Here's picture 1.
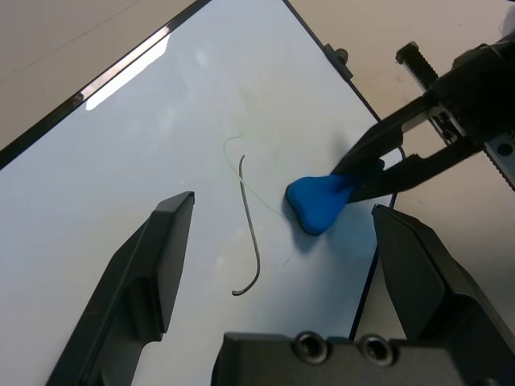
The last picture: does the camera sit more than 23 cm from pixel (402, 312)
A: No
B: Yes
A
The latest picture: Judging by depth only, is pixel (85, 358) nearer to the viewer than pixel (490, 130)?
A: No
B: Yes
B
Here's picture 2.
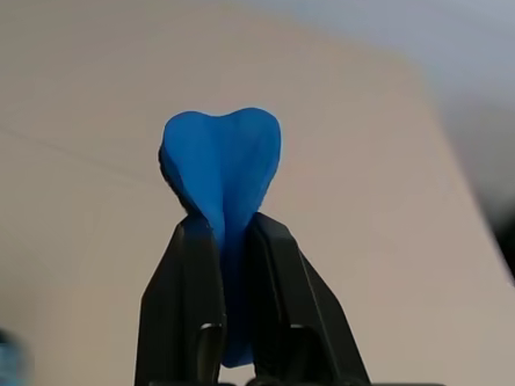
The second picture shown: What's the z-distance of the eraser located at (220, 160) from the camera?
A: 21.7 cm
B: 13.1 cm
B
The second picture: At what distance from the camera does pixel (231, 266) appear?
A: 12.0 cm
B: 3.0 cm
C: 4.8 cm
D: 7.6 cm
A
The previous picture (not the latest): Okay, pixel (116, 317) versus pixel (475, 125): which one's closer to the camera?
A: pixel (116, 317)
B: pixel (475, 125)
A
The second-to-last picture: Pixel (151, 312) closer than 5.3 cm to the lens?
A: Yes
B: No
B
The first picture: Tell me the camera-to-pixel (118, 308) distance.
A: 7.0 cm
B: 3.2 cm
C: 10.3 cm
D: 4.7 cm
A
